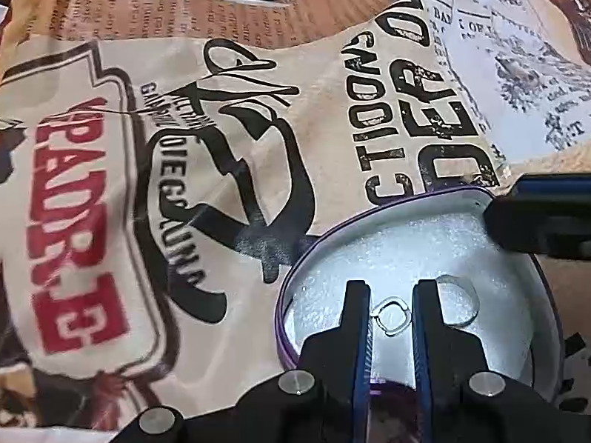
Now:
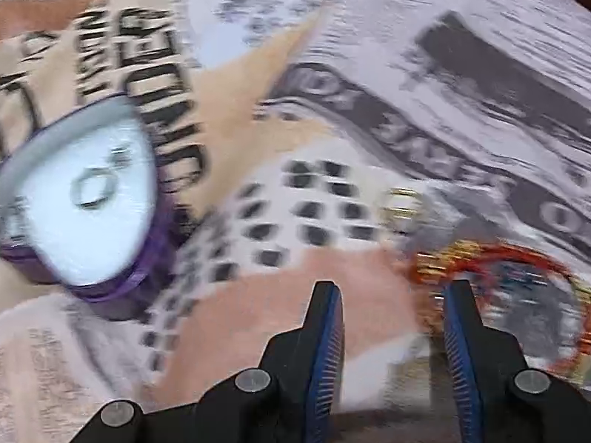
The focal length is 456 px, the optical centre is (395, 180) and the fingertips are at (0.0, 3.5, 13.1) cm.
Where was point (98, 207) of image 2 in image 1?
[462, 329]
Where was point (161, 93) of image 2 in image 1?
[468, 181]
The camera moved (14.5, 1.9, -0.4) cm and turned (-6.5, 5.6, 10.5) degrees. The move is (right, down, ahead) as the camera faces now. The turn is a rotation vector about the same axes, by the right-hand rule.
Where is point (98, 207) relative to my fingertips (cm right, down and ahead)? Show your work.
In image 1: (462, 329)
Lens distortion: too large to triangulate
Depth ≈ 16.7 cm
Right of the camera ≈ -12.9 cm
Down from the camera ≈ 1.2 cm
Offset = (right, down, depth) − fingertips = (-12.9, 1.2, 16.7) − (0.0, 3.5, 13.1) = (-12.9, -2.3, 3.6) cm
Between the fingers? no
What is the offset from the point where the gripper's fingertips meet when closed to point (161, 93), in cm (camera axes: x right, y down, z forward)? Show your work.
In image 1: (468, 181)
Lens distortion: too large to triangulate
Depth ≈ 23.3 cm
Right of the camera ≈ -13.4 cm
Down from the camera ≈ -5.0 cm
Offset = (right, down, depth) − fingertips = (-13.4, -5.0, 23.3) − (0.0, 3.5, 13.1) = (-13.4, -8.5, 10.2) cm
Between the fingers? no
